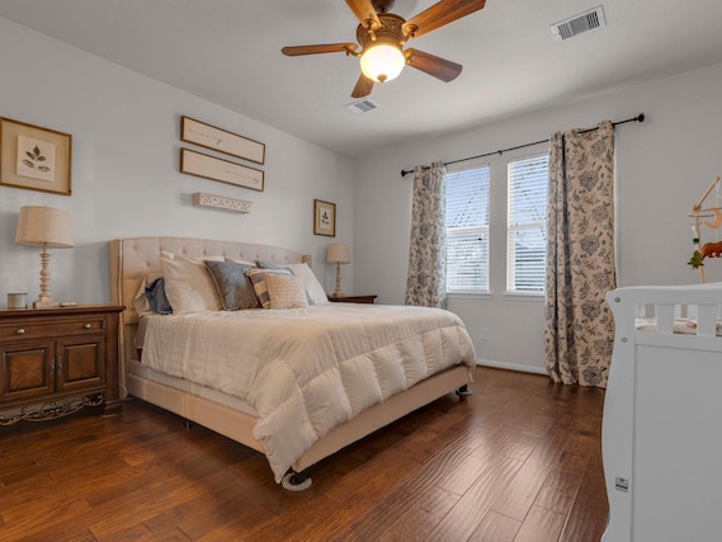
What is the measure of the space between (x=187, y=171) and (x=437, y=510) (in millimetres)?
3227

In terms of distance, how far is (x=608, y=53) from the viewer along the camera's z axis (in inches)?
111

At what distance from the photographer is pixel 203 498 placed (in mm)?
1583

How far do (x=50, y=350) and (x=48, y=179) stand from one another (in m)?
1.22

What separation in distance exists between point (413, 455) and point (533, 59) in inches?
115

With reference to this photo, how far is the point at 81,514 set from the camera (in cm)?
144

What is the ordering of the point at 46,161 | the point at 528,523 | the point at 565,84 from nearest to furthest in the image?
the point at 528,523, the point at 46,161, the point at 565,84

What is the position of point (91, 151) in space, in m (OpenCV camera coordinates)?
(-2.06, -0.91, 2.81)

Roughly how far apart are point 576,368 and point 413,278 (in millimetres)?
1893

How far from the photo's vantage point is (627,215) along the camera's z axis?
3.40m

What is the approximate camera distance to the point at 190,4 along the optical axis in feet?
7.52

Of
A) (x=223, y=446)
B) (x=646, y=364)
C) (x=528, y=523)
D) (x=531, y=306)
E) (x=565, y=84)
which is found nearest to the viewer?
(x=646, y=364)

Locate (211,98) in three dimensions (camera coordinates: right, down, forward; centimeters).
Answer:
(-142, -163, 350)

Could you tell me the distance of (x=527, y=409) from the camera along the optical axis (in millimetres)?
2770

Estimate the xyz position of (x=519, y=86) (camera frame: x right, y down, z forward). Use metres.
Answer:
(1.38, -1.60, 3.31)

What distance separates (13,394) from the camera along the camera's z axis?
2.10 m

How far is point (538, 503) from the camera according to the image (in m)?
1.61

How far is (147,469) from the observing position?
181 cm

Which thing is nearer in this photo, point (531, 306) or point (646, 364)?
point (646, 364)

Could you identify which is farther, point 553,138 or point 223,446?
point 553,138

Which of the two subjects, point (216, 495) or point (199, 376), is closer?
point (216, 495)

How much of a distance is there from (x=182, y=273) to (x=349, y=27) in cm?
210

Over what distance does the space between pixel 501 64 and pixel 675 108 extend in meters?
1.56
